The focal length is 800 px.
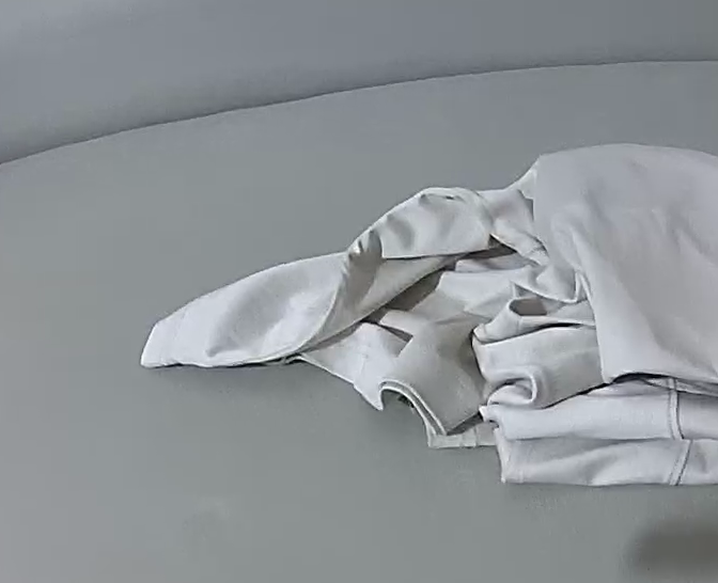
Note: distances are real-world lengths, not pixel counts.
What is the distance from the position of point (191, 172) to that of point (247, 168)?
0.048 m

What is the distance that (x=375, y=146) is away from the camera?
1.825ft

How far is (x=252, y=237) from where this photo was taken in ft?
1.684

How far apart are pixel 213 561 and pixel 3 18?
1.938ft

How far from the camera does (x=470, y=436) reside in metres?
0.347

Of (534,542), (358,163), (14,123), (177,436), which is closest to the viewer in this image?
(534,542)

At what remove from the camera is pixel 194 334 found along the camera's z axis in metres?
0.437

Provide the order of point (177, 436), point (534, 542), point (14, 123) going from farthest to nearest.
point (14, 123)
point (177, 436)
point (534, 542)

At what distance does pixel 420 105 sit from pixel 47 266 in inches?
11.75

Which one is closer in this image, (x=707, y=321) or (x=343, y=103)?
(x=707, y=321)

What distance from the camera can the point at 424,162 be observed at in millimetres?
529

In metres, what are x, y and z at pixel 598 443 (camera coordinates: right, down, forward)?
(0.100, 0.062, 0.314)

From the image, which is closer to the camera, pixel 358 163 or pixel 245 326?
pixel 245 326

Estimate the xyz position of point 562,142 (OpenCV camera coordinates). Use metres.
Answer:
(0.133, -0.103, 0.514)

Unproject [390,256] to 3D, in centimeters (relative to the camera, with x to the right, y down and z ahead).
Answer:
(1.7, -1.9, 43.5)

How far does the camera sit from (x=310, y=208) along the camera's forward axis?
519 millimetres

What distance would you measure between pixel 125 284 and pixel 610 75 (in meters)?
0.379

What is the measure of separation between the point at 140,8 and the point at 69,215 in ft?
0.646

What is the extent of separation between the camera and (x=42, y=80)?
697mm

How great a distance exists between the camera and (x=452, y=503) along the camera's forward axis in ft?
1.083

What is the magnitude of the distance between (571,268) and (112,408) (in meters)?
0.259

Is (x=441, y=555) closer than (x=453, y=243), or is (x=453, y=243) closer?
(x=441, y=555)

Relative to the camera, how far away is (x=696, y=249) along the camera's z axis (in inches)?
13.48
